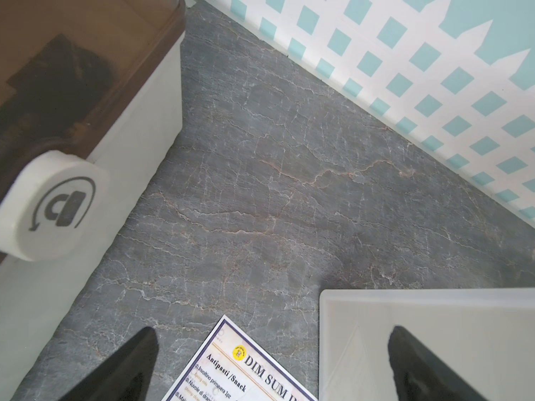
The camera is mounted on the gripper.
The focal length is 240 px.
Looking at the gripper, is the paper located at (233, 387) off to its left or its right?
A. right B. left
B.

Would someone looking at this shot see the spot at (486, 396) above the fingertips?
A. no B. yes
A.

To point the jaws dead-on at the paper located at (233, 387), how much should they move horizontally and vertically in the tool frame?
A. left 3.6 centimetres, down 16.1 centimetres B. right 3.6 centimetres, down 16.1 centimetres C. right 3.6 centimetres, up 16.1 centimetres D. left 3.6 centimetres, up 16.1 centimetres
A.

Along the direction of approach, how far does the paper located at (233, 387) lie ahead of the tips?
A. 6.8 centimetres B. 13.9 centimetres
A.

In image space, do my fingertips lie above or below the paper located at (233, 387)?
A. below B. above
B.

